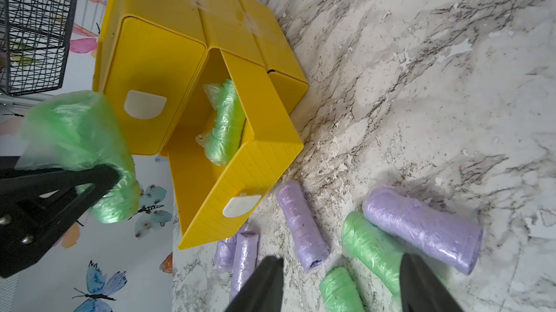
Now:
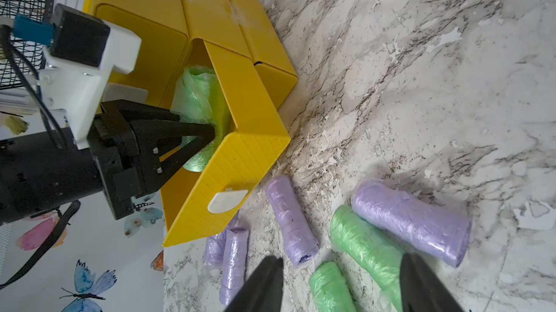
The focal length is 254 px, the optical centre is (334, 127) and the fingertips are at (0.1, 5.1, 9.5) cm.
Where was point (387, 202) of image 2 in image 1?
[398, 209]
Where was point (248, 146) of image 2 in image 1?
[264, 152]
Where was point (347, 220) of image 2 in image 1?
[358, 226]
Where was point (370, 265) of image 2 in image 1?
[381, 271]
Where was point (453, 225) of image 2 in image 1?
[465, 232]
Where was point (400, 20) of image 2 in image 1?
[411, 30]
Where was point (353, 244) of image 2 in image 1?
[364, 250]
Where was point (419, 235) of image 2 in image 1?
[431, 242]
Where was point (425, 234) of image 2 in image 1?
[436, 241]
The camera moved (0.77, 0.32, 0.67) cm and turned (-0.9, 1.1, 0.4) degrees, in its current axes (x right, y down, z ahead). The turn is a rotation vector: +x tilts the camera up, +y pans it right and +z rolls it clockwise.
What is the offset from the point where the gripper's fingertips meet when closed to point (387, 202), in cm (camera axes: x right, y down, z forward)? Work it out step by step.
Match in image 1: (398, 209)
Lens distortion: small
Without the rotation = (398, 209) rotated by (0.9, -1.1, -0.4) degrees = (393, 204)
Parallax in x = 393 - 387 = 6 px, too small to triangulate
Depth: about 22.8 cm
Right of the camera: about 4.8 cm
Down from the camera: about 6.3 cm
From the fingertips = (right, down, depth) - fingertips = (4.8, 6.3, 22.8) - (0.1, 5.1, 9.5) = (4.7, 1.2, 13.3) cm
Between the fingers? no
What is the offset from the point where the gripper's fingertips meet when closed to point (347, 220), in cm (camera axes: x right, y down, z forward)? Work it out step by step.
Match in image 1: (358, 226)
Lens distortion: small
Without the rotation = (358, 226) rotated by (0.9, -1.1, -0.4) degrees = (354, 221)
Parallax in x = 354 - 347 = 7 px, too small to triangulate
Depth: about 25.7 cm
Right of the camera: about 1.3 cm
Down from the camera: about 8.8 cm
From the fingertips = (right, down, depth) - fingertips = (1.3, 8.8, 25.7) - (0.1, 5.1, 9.5) = (1.2, 3.7, 16.2) cm
Between the fingers? no
